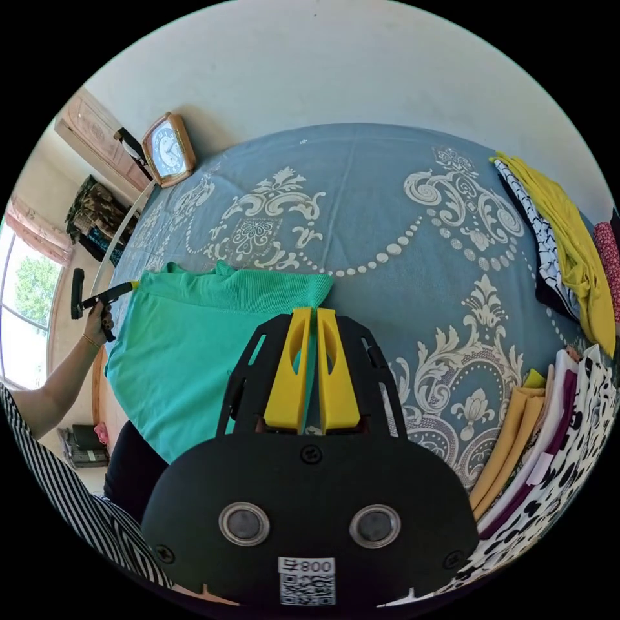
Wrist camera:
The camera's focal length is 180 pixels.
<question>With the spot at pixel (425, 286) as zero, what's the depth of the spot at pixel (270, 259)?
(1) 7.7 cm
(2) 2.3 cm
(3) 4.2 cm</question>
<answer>1</answer>
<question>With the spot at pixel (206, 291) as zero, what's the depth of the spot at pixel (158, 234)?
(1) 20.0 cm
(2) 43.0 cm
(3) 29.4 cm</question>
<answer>1</answer>
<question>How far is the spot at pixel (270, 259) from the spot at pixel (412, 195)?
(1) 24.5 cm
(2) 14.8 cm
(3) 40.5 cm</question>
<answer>1</answer>
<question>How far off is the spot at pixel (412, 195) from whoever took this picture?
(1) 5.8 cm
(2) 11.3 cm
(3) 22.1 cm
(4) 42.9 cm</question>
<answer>3</answer>
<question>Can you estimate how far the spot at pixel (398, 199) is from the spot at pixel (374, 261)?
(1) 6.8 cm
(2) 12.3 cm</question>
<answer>2</answer>
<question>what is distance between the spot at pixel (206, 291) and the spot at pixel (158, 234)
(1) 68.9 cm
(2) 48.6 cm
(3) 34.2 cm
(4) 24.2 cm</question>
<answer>2</answer>
